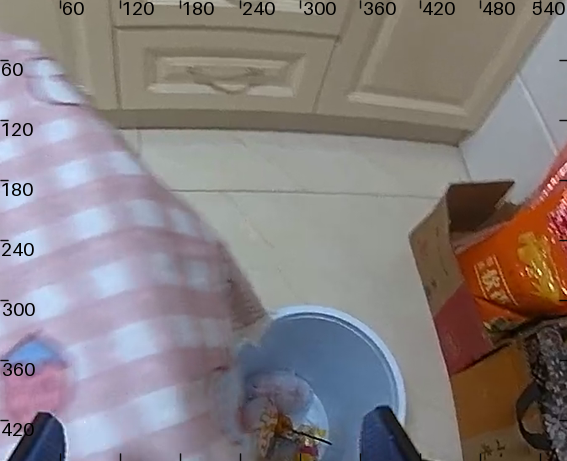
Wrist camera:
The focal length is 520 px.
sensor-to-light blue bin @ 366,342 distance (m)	0.68
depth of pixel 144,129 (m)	1.09
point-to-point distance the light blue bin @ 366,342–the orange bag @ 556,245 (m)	0.40
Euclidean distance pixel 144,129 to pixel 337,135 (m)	0.44
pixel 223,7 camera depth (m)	0.82
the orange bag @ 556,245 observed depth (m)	0.81
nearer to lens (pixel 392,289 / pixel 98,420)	pixel 98,420
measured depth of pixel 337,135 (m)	1.19
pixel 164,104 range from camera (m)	1.02
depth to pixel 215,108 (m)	1.05
